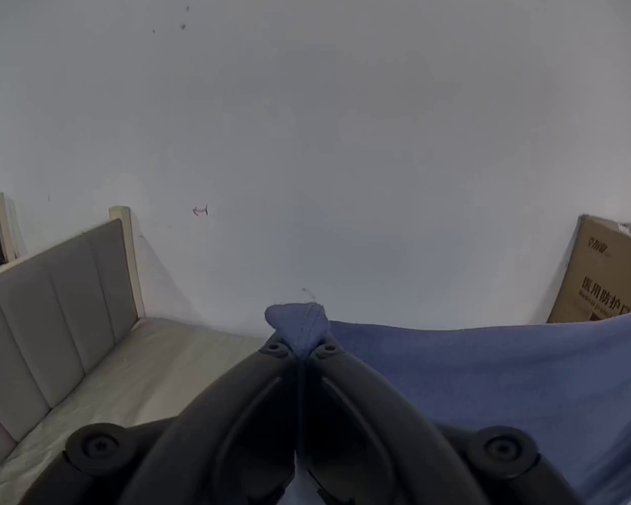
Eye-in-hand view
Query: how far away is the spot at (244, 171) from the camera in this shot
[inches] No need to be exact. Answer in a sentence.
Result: Looking through the camera, the spot at (244, 171) is about 29 inches away.
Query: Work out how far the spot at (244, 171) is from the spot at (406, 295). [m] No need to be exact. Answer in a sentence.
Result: A string stretched from the spot at (244, 171) to the spot at (406, 295) would measure 0.59 meters.
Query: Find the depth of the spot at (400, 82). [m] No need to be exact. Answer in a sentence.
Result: From where the picture was taken, the spot at (400, 82) is about 0.63 meters away.
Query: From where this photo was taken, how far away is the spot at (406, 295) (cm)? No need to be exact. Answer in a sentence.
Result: The spot at (406, 295) is at a depth of 85 centimeters.
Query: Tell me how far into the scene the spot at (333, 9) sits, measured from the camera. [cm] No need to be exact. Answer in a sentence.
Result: From where the picture was taken, the spot at (333, 9) is about 56 centimeters away.
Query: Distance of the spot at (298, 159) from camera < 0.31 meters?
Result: No
